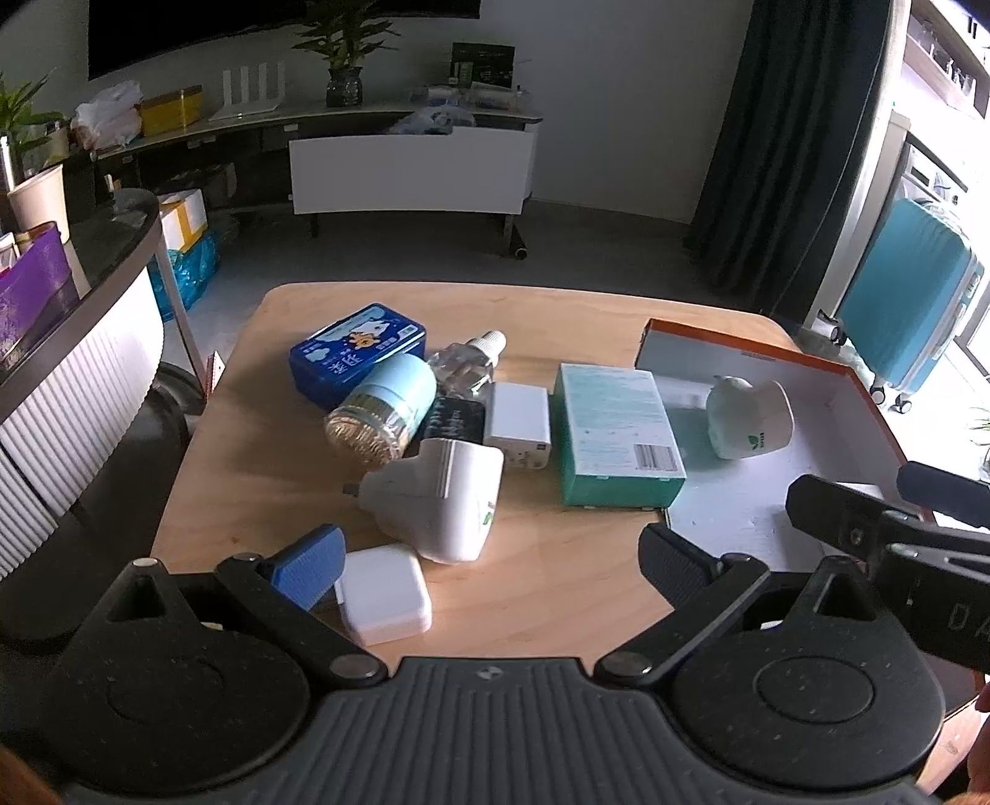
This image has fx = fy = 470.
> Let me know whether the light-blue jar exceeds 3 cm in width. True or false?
True
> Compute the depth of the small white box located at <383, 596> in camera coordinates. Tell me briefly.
About 18.5 cm from the camera.
